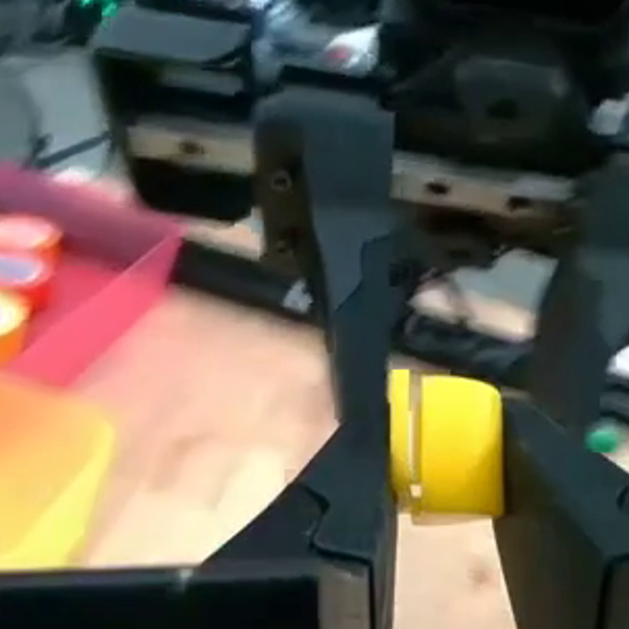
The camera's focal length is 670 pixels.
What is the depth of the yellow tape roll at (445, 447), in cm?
8.6
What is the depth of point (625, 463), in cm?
54.9
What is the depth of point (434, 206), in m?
0.19
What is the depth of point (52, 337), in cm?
39.1
